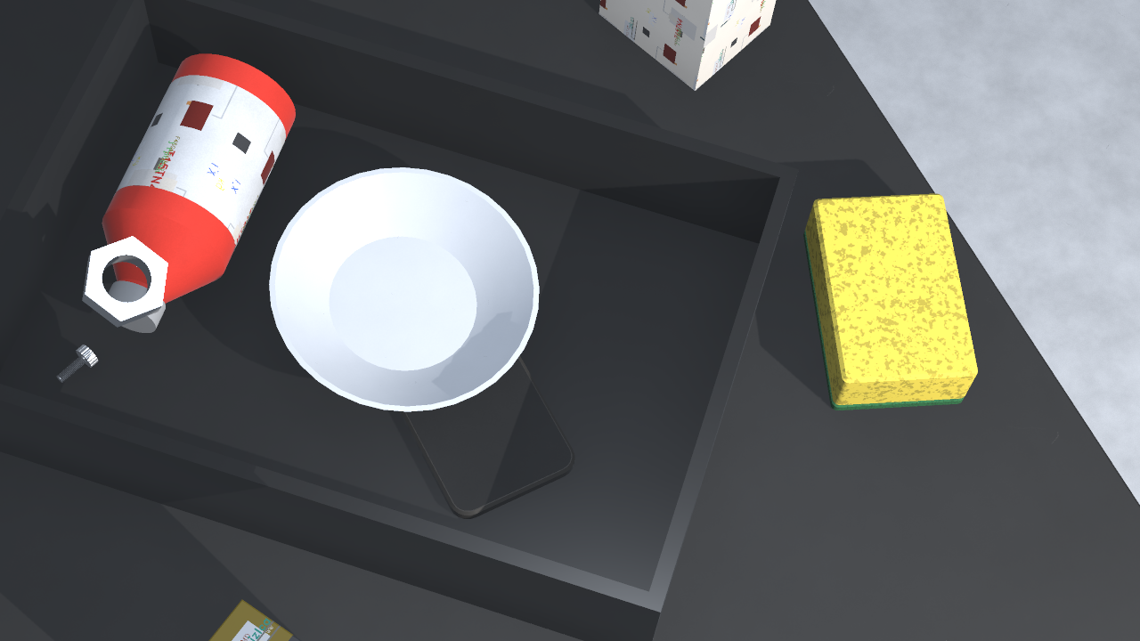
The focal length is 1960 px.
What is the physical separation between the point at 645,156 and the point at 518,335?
121 mm

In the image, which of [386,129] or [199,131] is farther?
[386,129]

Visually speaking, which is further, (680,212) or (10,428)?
(680,212)

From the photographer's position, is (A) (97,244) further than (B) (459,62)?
No

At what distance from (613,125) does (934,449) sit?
0.803ft

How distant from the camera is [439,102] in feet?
3.55

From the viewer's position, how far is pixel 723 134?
1.14 metres

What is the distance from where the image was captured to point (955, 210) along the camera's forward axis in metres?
2.08

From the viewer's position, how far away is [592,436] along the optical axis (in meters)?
1.04

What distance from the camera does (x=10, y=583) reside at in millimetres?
993

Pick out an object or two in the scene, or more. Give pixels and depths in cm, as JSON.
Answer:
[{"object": "plate", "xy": [403, 289], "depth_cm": 106.0}, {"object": "bolt", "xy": [82, 359], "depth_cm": 104.0}]

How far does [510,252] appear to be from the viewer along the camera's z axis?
106.0cm

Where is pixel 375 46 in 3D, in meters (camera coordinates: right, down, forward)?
(-0.105, -0.148, 1.065)

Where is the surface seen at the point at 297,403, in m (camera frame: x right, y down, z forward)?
(-0.145, 0.044, 1.044)

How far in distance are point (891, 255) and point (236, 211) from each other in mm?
353

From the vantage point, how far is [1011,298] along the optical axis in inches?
80.11

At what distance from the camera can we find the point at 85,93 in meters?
1.04

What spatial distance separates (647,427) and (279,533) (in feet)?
0.66
